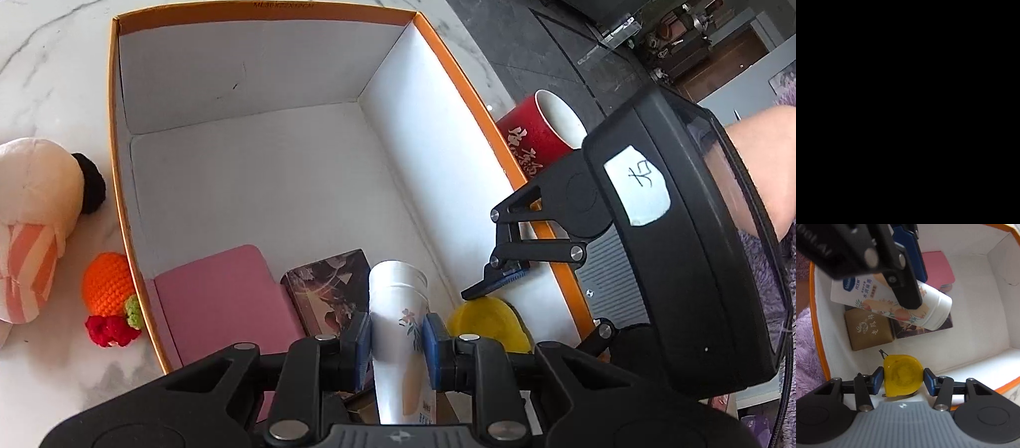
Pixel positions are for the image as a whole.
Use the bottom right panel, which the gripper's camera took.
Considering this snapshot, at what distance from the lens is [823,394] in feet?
0.213

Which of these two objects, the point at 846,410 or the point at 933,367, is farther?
the point at 933,367

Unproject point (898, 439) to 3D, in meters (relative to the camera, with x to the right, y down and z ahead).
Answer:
(-0.004, 0.037, 0.036)

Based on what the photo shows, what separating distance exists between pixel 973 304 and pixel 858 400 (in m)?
0.220

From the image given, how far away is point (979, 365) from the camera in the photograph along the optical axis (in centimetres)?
18.9

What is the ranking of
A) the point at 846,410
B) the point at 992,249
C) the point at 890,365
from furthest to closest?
1. the point at 992,249
2. the point at 890,365
3. the point at 846,410

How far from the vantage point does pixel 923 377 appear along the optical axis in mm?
122

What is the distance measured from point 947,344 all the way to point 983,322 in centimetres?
8.4

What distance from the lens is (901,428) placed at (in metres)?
0.042

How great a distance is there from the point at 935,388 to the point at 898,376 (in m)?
0.044

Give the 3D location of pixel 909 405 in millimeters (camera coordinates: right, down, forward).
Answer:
(1, 34, 58)

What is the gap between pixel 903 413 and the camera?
0.169ft

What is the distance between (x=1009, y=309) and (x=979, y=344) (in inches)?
3.77

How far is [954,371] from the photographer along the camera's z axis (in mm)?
197

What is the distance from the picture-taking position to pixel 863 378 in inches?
3.62

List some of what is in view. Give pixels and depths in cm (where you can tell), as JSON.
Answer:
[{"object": "tube", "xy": [889, 300]}, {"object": "books", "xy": [869, 331]}, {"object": "tape measure", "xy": [902, 375], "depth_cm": 12.2}]

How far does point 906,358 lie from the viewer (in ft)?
0.404

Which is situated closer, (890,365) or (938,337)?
(890,365)
